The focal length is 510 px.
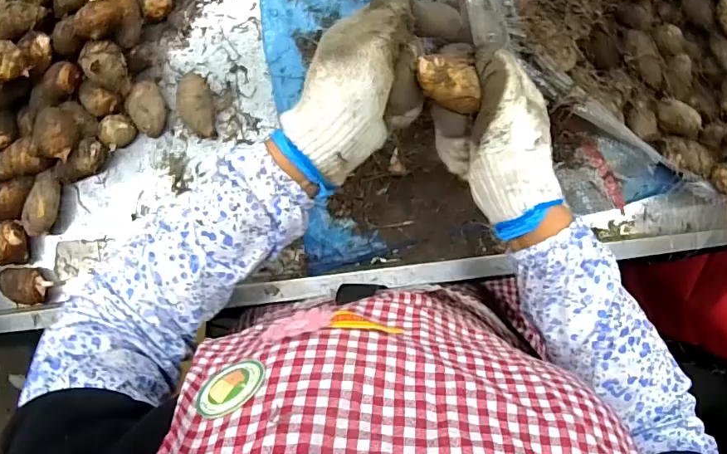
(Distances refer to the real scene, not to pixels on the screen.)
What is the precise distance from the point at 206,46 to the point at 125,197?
0.17 meters

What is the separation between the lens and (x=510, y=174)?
323 millimetres

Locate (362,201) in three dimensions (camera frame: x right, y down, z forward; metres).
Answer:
(-0.001, -0.024, 0.485)

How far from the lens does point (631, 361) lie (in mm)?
311

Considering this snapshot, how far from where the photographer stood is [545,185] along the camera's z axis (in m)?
0.33

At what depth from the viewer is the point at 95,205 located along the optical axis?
479 mm

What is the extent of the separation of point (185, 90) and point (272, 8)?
0.12m

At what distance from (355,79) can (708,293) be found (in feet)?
1.96

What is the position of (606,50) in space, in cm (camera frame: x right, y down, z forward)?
(25.0, -18.9, 46.9)

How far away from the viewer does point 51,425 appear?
20.7 centimetres

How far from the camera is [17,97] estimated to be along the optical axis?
418 millimetres

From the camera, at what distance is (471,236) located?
1.567ft

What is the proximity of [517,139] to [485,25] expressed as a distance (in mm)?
143

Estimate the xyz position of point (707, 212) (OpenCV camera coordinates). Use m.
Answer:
(0.396, -0.026, 0.496)

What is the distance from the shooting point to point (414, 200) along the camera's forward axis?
47.6cm

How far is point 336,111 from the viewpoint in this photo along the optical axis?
316mm
